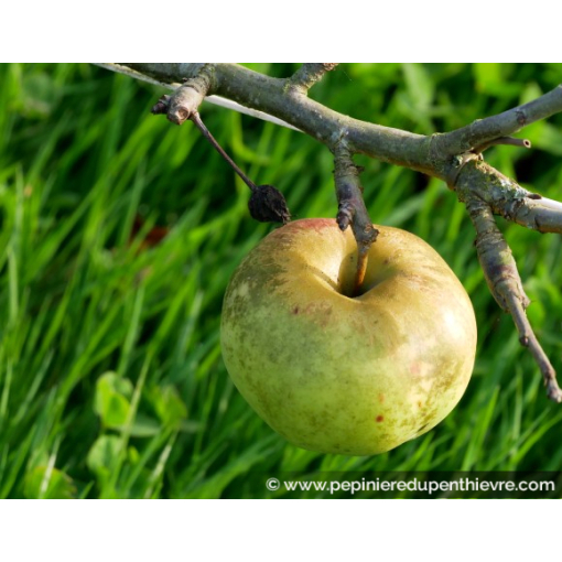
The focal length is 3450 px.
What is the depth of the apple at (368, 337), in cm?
112.1
